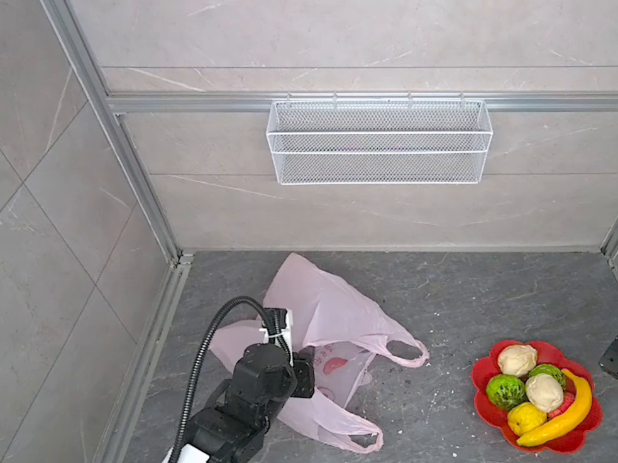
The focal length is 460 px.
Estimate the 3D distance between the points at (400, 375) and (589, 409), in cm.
37.3
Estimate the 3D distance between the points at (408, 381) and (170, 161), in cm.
73.8
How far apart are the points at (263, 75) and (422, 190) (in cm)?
44.5
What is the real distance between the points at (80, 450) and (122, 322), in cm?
27.6
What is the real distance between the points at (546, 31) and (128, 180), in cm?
93.5
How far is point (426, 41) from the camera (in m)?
0.86
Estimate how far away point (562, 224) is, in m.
1.21
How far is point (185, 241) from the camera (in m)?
1.24
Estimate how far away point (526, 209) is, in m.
1.17
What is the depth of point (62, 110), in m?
0.83
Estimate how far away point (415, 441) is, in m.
0.90
